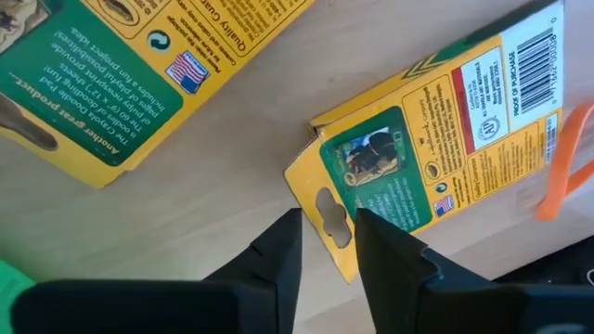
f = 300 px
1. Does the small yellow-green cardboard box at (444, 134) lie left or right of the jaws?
right
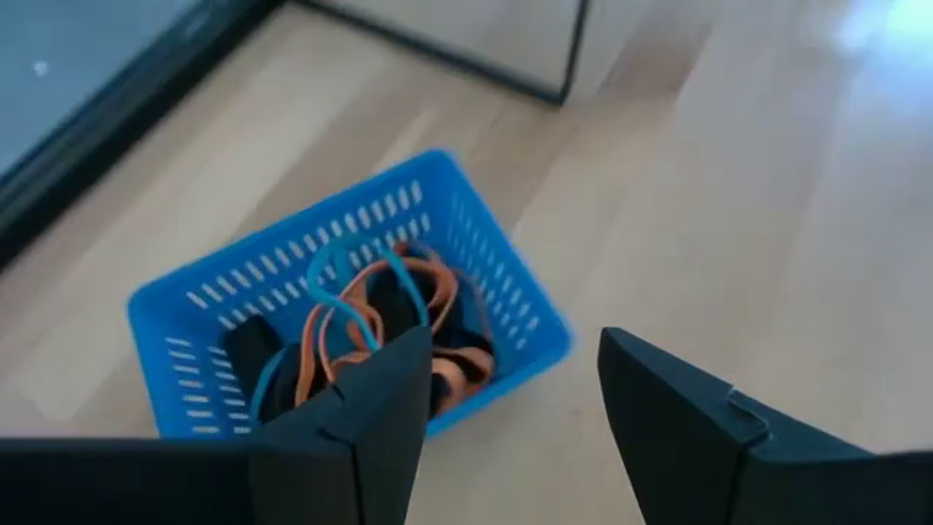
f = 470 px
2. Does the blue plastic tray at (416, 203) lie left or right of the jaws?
left
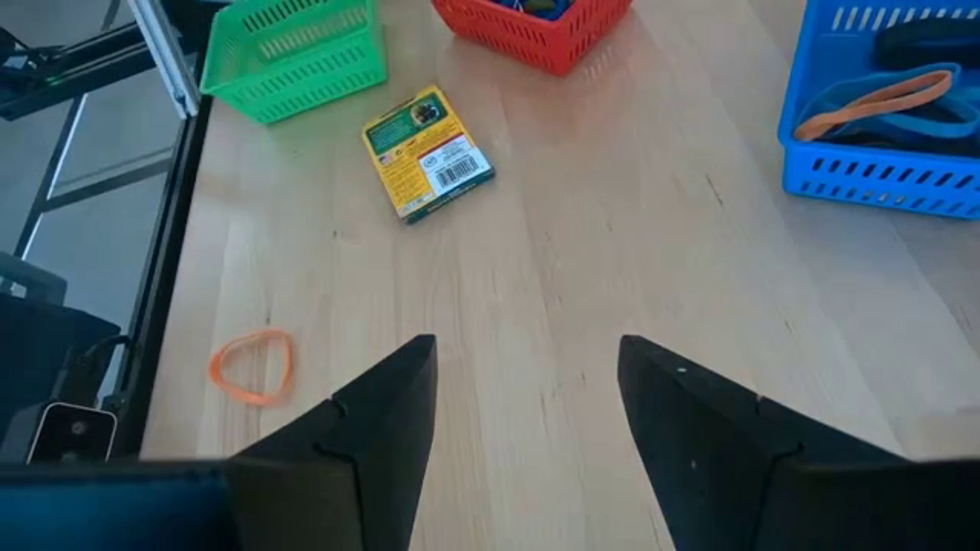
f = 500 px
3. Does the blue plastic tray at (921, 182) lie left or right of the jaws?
right
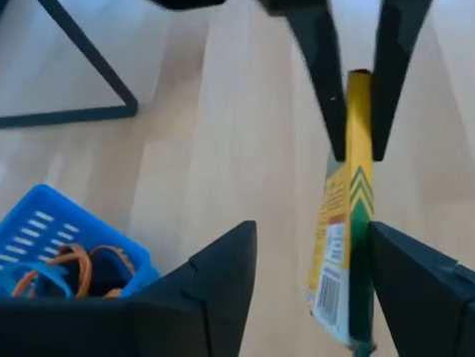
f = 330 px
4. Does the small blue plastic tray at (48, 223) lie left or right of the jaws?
left
